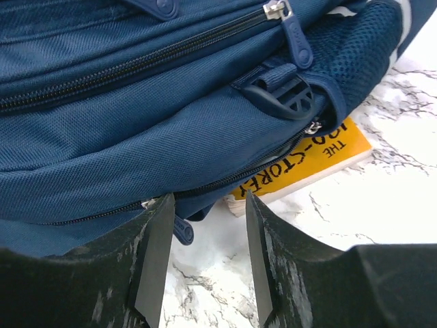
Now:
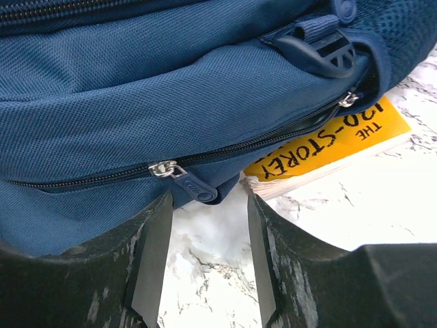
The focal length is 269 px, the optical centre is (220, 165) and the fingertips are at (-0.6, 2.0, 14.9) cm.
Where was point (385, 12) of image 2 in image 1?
[336, 58]
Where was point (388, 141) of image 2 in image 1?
[352, 158]
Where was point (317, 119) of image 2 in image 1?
[286, 149]
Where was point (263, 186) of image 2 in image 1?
[239, 204]
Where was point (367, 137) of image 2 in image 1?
[332, 155]
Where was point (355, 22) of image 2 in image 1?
[313, 65]
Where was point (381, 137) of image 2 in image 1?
[345, 154]
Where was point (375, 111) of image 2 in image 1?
[339, 129]
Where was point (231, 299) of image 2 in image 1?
[213, 309]
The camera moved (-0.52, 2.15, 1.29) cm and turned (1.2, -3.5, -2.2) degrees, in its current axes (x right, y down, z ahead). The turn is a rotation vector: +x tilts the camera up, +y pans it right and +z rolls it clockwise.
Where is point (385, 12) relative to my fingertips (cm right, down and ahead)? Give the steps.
In image 1: (336, 58)
Lens distortion: small
Without the rotation = (336, 58) rotated by (-1.2, 3.5, 2.2) degrees = (359, 66)
Parallax in y = 66 - 12 = 54 px
Pixels from centre = 66 - 165 = -99 px
Depth = (focal length · move down - pixels from centre · move ahead) / parallax = (269 · 2.15 - (-99) · 1.29) / 54 = (578.35 - (-127.71)) / 54 = 706.06 / 54 = 13.1 cm
Right of the camera ≈ 8.2 cm
Down from the camera ≈ -7.6 cm
From the fingertips = (right, down, depth) - fingertips = (8.2, -7.6, 13.1) - (-0.6, 2.0, 14.9) = (8.8, -9.6, -1.8) cm
Between the fingers? no
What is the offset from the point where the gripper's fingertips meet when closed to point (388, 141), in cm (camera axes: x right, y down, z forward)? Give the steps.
In image 1: (352, 158)
Lens distortion: small
Without the rotation = (352, 158) rotated by (-1.2, 3.5, 2.2) degrees = (373, 169)
Parallax in y = 169 - 141 = 28 px
Pixels from centre = 169 - 165 = 4 px
Depth = (focal length · move down - pixels from centre · move ahead) / parallax = (269 · 2.15 - 4 · 1.29) / 28 = (578.35 - 5.16) / 28 = 573.19 / 28 = 20.5 cm
Right of the camera ≈ 13.0 cm
Down from the camera ≈ -1.9 cm
From the fingertips = (right, down, depth) - fingertips = (13.0, -1.9, 20.5) - (-0.6, 2.0, 14.9) = (13.6, -3.9, 5.6) cm
Between the fingers? no
